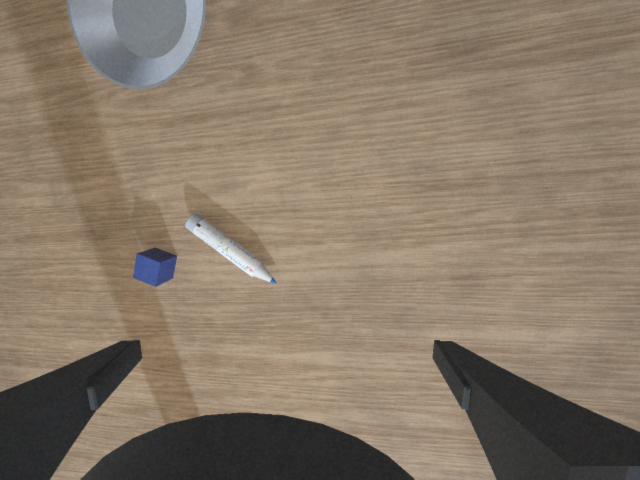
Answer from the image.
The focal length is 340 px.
Report the depth value at the plate at (137, 37). A rough figure will do. Around 33 cm
What is the distance between the camera and the block at (154, 266)? A rough figure will do. Around 35 cm
Can you measure the surface at (51, 21) to the block at (154, 266)? A rough figure will do. Around 28 cm
